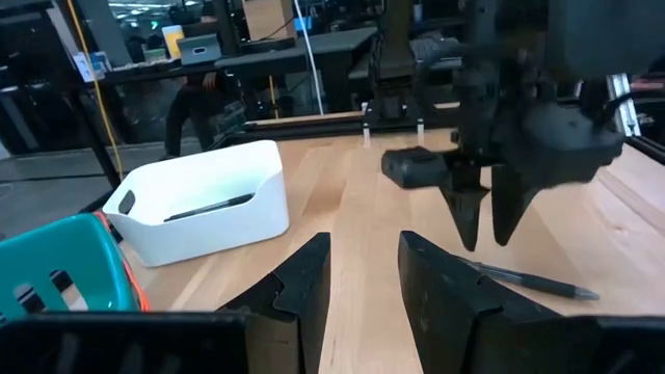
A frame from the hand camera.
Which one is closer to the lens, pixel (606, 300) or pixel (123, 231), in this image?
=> Of pixel (606, 300) and pixel (123, 231), nearest the camera position is pixel (606, 300).
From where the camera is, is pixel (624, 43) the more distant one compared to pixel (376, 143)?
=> No.
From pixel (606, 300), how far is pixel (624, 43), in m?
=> The estimated distance from pixel (624, 43) to pixel (606, 300) is 0.206 metres.
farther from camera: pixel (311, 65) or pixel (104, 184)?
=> Between pixel (311, 65) and pixel (104, 184), the one lying at greater depth is pixel (104, 184).
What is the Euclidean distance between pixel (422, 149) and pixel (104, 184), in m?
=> The distance of pixel (422, 149) from pixel (104, 184) is about 3.451 metres.
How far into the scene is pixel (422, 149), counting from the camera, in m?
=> The distance between the lens and pixel (422, 149) is 0.264 metres.
